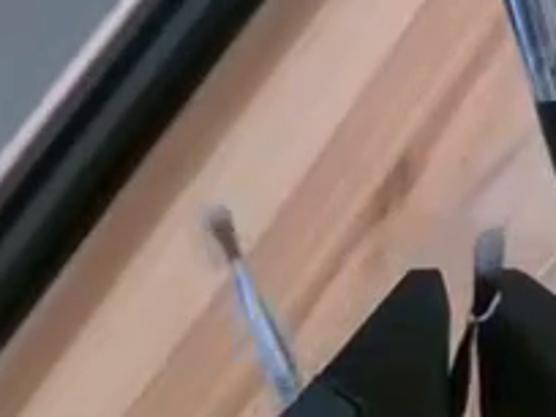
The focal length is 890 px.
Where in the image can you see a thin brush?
(472,320)

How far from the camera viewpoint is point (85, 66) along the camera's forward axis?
238 mm

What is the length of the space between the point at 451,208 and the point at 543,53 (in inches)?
3.93

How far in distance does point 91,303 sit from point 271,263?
5.0 centimetres

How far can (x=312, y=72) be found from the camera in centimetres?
23.6

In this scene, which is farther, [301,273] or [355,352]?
[301,273]

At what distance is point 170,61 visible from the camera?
0.779 feet

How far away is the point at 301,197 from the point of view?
0.748 feet

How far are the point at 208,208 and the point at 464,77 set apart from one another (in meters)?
0.075

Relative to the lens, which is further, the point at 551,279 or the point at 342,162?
the point at 342,162

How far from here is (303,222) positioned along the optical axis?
0.740 ft

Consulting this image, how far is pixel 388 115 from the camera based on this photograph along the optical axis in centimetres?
22.5

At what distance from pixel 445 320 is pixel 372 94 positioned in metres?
0.146

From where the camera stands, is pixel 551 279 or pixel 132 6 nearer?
pixel 551 279

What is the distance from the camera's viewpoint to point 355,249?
21.9cm

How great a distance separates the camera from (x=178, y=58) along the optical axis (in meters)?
0.238

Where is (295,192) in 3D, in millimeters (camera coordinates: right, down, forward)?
(5, -4, 229)

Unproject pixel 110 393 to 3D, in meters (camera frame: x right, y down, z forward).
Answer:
(-0.041, 0.046, 0.232)
